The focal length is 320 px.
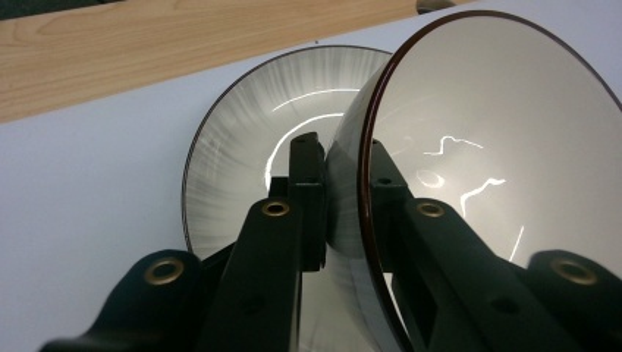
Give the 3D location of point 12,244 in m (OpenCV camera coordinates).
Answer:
(-0.140, 0.032, 0.148)

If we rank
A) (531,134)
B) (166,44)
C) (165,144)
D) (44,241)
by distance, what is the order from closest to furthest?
(531,134)
(44,241)
(165,144)
(166,44)

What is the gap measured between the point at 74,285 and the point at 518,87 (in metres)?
0.204

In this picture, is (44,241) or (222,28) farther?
(222,28)

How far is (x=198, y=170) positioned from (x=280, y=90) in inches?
2.73

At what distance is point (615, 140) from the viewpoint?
0.108 m

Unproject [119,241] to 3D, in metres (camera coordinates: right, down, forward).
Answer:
(-0.095, 0.032, 0.157)

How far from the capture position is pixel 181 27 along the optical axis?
0.243 meters

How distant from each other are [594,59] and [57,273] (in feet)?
1.396

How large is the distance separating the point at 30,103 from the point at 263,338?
23.9 cm

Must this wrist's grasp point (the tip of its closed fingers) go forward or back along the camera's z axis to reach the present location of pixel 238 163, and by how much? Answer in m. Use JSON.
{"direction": "forward", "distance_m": 0.063}

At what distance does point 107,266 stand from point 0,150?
0.087 meters

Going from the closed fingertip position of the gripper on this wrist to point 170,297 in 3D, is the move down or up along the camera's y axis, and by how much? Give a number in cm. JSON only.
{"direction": "down", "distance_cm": 2.5}

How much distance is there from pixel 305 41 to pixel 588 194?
215 mm

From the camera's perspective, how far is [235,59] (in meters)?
0.241

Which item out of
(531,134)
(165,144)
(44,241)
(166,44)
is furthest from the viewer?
(166,44)

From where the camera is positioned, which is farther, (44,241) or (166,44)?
(166,44)

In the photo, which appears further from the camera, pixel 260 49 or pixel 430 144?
pixel 260 49

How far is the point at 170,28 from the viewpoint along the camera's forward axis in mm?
241

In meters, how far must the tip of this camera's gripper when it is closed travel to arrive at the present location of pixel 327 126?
0.092

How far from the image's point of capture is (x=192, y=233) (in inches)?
5.30

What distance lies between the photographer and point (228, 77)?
0.208 metres

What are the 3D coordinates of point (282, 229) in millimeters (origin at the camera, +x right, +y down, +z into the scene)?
(-6, 11, 67)

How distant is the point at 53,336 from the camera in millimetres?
137

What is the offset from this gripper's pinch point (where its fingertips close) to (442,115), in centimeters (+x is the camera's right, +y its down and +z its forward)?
(4.9, -2.0, 2.2)

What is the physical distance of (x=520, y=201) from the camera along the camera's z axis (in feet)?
0.419

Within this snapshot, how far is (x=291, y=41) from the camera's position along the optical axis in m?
0.258
